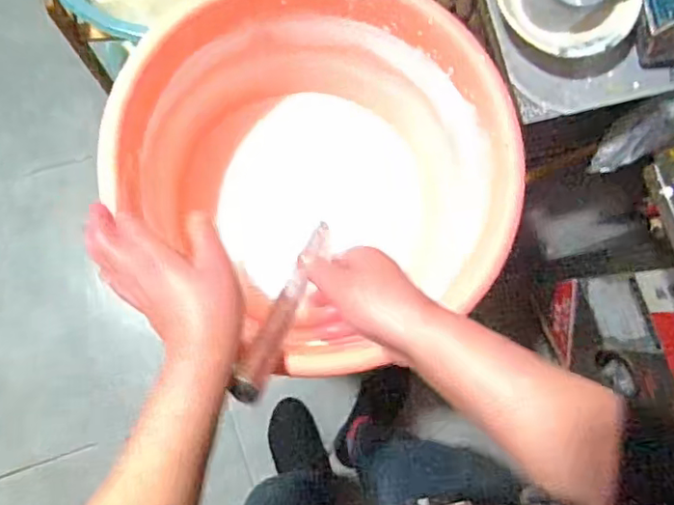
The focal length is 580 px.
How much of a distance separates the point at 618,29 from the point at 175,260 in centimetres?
57.2

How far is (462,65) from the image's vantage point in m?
0.556

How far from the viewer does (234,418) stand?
3.887 ft

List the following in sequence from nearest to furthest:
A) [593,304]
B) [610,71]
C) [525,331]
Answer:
[610,71] < [593,304] < [525,331]

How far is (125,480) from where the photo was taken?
0.353m

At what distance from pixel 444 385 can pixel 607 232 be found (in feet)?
3.043

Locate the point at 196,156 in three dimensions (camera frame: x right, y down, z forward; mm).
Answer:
(-171, -116, 702)

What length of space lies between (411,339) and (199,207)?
41.7 cm

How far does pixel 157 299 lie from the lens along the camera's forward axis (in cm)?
42.7

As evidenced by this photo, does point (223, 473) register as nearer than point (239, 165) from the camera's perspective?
No

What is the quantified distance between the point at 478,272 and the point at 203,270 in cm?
25.1

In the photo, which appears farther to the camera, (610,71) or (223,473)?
(223,473)

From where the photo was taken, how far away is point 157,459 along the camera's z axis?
0.366 meters

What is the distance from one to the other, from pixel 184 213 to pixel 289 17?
265mm

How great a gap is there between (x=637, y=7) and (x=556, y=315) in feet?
2.047

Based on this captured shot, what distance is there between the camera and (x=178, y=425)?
0.381m

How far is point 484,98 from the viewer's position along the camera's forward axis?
55.1 centimetres

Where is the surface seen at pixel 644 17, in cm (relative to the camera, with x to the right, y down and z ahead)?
(36.2, -27.6, 69.4)

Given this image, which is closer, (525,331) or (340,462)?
(340,462)

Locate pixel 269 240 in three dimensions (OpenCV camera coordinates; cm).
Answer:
(-8.6, -1.5, 74.1)

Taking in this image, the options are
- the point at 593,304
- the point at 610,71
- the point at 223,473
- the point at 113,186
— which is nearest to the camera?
the point at 113,186

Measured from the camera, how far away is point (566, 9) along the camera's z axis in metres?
0.698

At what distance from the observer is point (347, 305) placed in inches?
16.58
